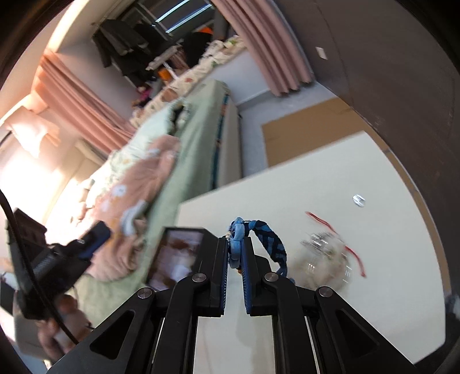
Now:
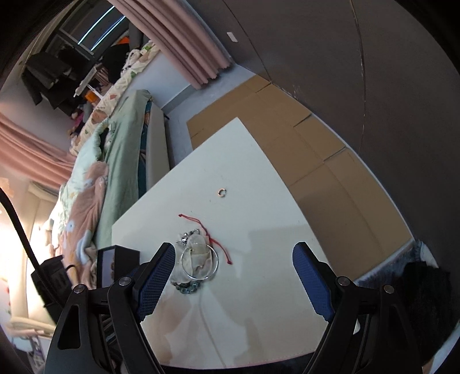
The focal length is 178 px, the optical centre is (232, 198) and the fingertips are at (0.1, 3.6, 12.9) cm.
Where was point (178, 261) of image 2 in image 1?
[302, 264]
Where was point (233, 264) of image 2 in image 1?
[367, 278]
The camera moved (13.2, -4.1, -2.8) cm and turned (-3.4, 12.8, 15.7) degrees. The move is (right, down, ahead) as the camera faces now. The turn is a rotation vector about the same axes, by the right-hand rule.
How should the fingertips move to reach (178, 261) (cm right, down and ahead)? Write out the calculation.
Same point in image 1: (302, 264)
Lens distortion: too large to triangulate
Estimated depth ≈ 25.2 cm
Right of the camera ≈ -8.3 cm
Down from the camera ≈ 9.7 cm
Offset = (right, down, depth) - fingertips = (-8.3, 9.7, 25.2) - (0.1, 3.6, 12.9) = (-8.4, 6.1, 12.3) cm
Between the fingers? no
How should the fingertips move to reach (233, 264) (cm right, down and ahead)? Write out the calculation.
Same point in image 1: (367, 278)
Lens distortion: too large to triangulate
Estimated depth ≈ 20.7 cm
Right of the camera ≈ 0.1 cm
Down from the camera ≈ 8.1 cm
Offset = (right, down, depth) - fingertips = (0.1, 8.1, 20.7) - (0.1, 3.6, 12.9) = (0.0, 4.5, 7.8) cm
Between the fingers? no
